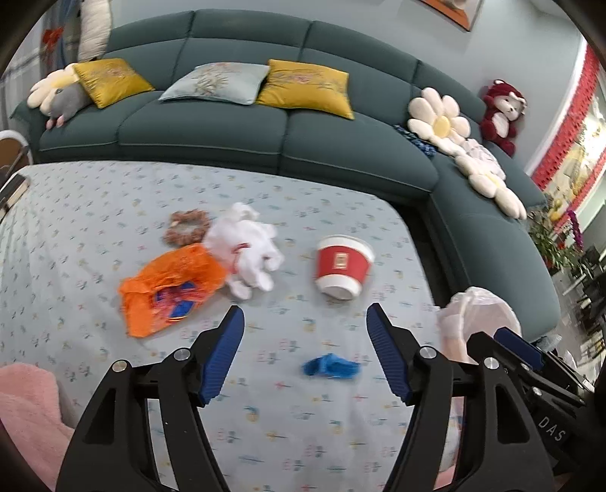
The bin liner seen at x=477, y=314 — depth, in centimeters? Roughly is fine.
40 cm, roughly.

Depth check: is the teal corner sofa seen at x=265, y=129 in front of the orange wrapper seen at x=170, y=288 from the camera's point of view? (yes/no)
No

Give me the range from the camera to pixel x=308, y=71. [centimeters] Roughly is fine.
Looks like 90 cm.

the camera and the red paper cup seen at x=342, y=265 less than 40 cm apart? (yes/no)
Yes

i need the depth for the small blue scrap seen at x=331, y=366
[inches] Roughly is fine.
Maybe 10 in.

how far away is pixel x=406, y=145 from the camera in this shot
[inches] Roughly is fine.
37 in from the camera.

